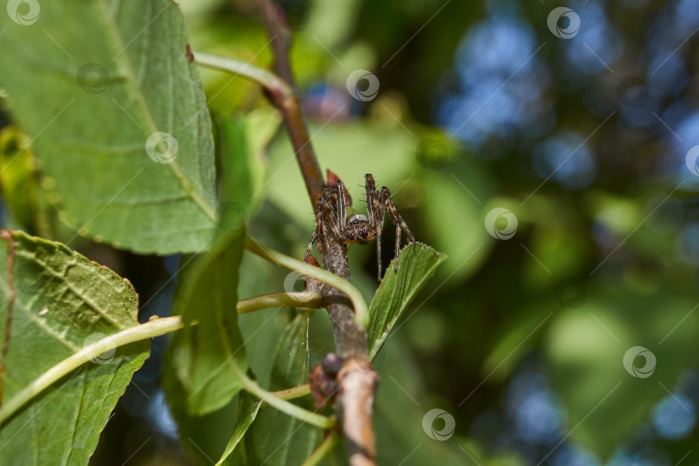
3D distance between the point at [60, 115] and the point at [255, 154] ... 6.9 cm
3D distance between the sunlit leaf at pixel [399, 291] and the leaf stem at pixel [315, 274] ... 1.6 cm
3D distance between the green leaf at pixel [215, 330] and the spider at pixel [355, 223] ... 3.4 cm
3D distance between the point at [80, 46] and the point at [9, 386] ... 6.1 cm
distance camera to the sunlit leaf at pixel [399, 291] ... 16.8 cm
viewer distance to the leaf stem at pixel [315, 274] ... 16.0 cm
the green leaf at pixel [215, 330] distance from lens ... 15.4 cm
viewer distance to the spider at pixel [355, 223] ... 17.2 cm
